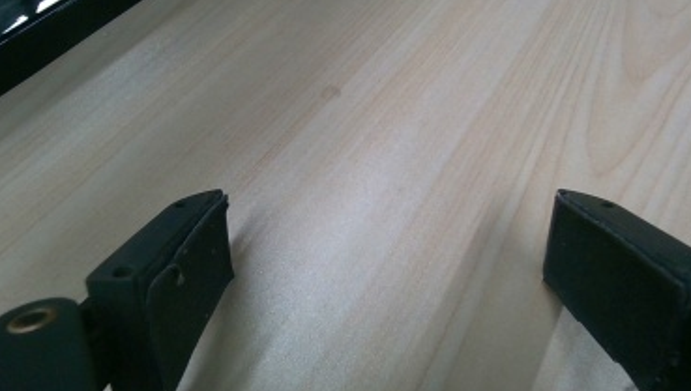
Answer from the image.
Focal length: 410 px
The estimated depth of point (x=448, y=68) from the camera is 0.13 meters.
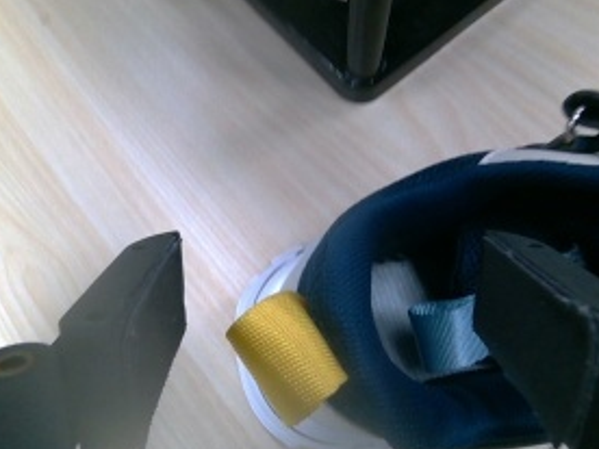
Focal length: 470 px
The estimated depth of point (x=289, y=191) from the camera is 0.21 meters.
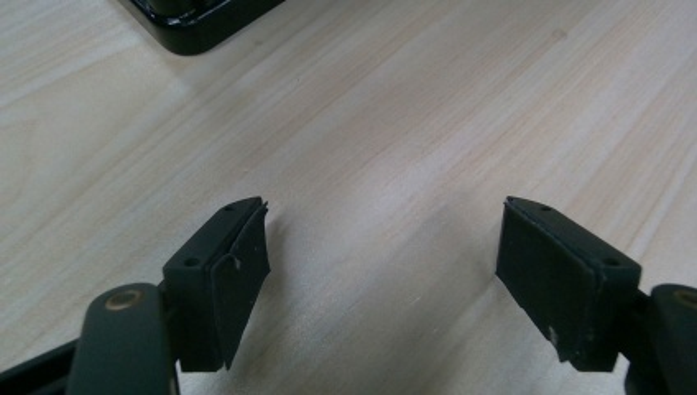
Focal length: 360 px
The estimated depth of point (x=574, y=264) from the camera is 0.07 meters.
